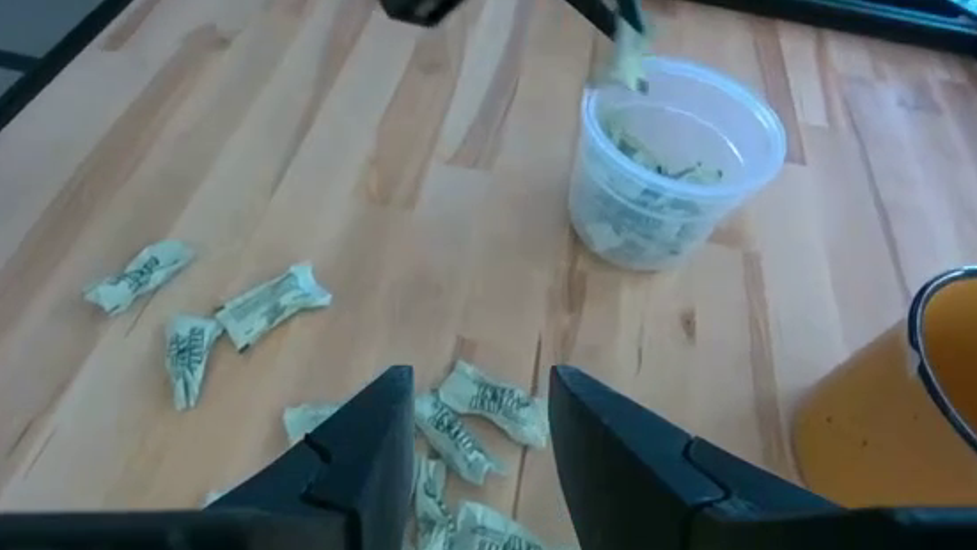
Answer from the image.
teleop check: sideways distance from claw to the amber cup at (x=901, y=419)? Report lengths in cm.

Laterally, the amber cup at (x=901, y=419) lies away from the gripper tips by 17.0 centimetres to the right.

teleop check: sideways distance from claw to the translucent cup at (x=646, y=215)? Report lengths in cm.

Laterally, the translucent cup at (x=646, y=215) lies away from the gripper tips by 9.6 centimetres to the right.

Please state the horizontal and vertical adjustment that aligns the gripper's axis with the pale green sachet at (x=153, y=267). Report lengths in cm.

To line the gripper up with the pale green sachet at (x=153, y=267) in its own frame, it should move 16.7 centimetres to the left and 3.8 centimetres down.

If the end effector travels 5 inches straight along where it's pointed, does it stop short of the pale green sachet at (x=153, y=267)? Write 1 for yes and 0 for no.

1

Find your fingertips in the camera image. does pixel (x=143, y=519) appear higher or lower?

In the camera image, pixel (x=143, y=519) appears lower than the fingertips.

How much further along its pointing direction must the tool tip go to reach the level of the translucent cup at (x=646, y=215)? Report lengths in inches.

Looking down the gripper's axis, the fingertips are behind the translucent cup at (x=646, y=215) by 7.8 inches.

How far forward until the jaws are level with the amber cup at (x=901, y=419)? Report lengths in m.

In the gripper's forward direction, the gap from the tips to the amber cup at (x=901, y=419) measures 0.097 metres.

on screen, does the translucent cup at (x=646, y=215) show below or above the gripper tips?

In the image, the translucent cup at (x=646, y=215) is above the gripper tips.

